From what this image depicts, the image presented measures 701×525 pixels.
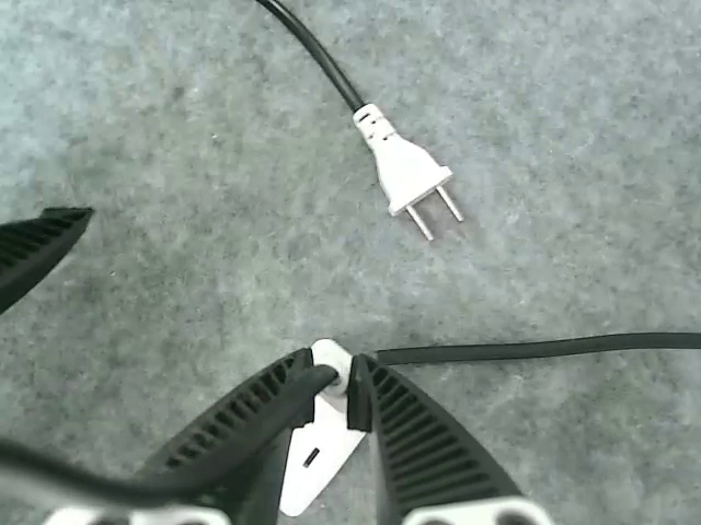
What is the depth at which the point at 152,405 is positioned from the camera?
17.2 centimetres

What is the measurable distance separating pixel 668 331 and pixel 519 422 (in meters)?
0.063

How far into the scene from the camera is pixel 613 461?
174 millimetres

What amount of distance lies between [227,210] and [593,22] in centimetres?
15.5

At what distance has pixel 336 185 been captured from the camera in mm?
180

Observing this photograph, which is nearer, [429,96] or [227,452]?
[227,452]

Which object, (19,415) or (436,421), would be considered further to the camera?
(19,415)

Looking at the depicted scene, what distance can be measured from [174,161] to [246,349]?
73 millimetres

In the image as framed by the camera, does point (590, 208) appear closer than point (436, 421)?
No

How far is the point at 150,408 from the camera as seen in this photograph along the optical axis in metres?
0.172

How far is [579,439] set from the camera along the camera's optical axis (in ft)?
0.572

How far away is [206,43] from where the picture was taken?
0.601 feet

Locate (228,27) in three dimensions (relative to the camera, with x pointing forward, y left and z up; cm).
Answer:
(18.4, 5.0, 8.7)

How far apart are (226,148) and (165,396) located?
90 millimetres

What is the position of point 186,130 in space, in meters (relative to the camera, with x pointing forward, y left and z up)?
(0.180, 0.064, 0.048)

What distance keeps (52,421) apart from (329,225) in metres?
0.117

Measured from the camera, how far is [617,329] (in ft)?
0.584

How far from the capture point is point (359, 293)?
0.176 m

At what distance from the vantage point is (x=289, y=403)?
0.102 m

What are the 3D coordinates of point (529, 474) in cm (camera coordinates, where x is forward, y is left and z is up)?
(17.3, -5.8, -7.4)

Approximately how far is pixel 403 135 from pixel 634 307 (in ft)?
0.343
